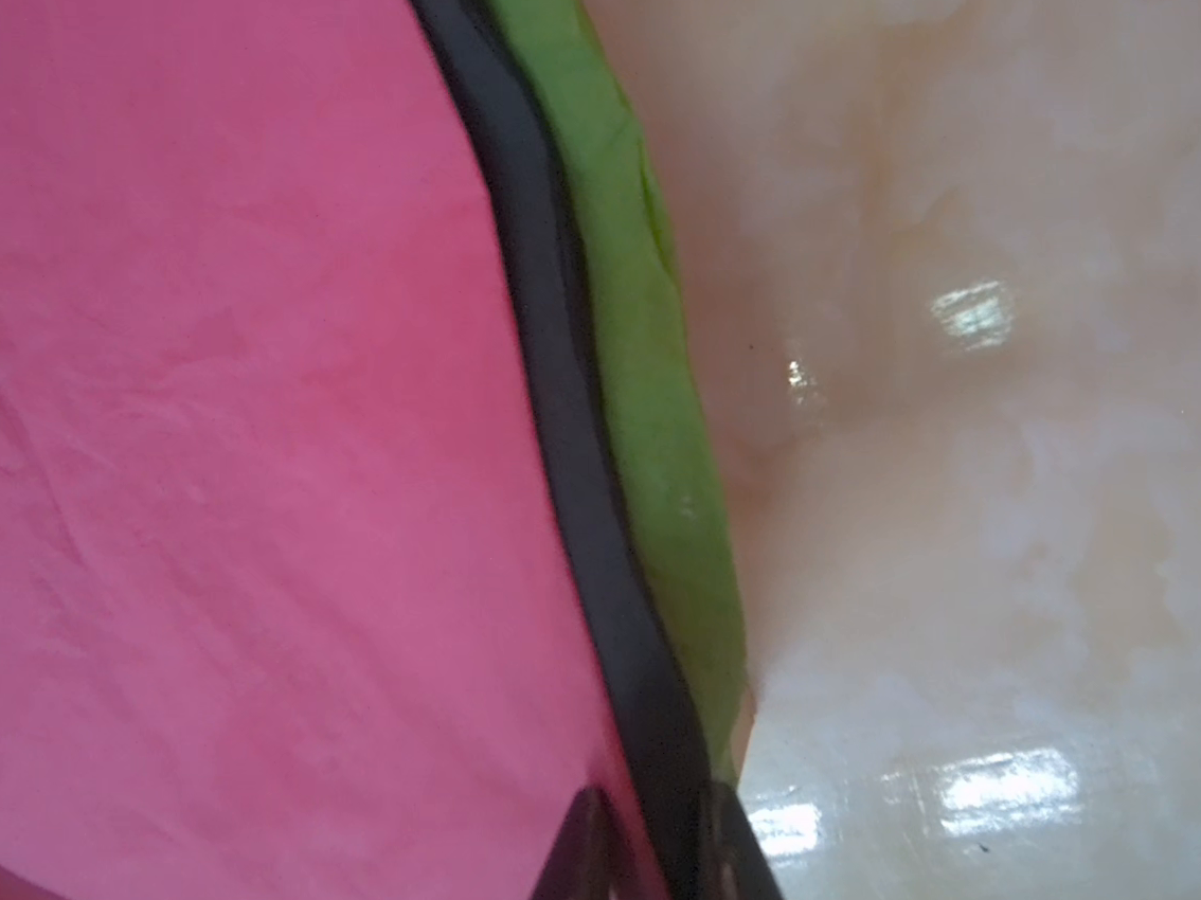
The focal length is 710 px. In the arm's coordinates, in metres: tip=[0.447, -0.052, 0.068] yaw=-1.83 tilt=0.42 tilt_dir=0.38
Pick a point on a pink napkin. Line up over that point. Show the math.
Pink napkin: pixel (63, 243)
Going straight down, the gripper lands at: (647, 832)
Offset right in the picture ≈ -0.096 m
Offset up in the picture ≈ 0.075 m
Picture right, in the arm's axes = (cos(yaw), sin(yaw)) = (cos(-1.83), sin(-1.83)) = (-0.256, -0.967)
Picture up, in the arm's axes = (-sin(yaw), cos(yaw)) = (0.967, -0.256)
Move = offset right × picture right + offset up × picture up = -0.096 × (-0.256, -0.967) + 0.075 × (0.967, -0.256) = (0.097, 0.074) m
Goal = tip + move = (0.447, -0.052) + (0.097, 0.074) = (0.544, 0.022) m
Length of the move = √(0.097² + 0.074²) = 0.122 m
Lined up before moving (within 0.02 m)? 0.122 ≥ 0.02, so no
